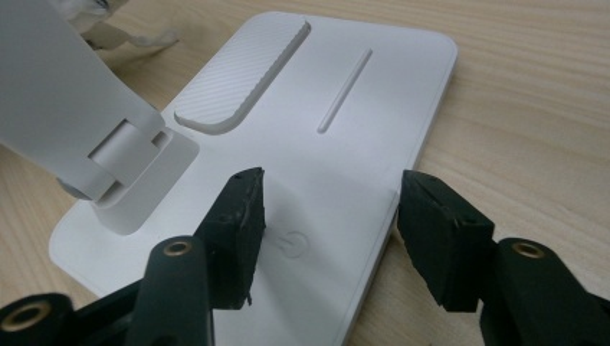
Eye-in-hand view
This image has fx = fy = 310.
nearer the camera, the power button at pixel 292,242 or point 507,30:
the power button at pixel 292,242
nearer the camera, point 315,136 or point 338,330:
point 338,330
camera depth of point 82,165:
10 centimeters
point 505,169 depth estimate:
12 centimeters
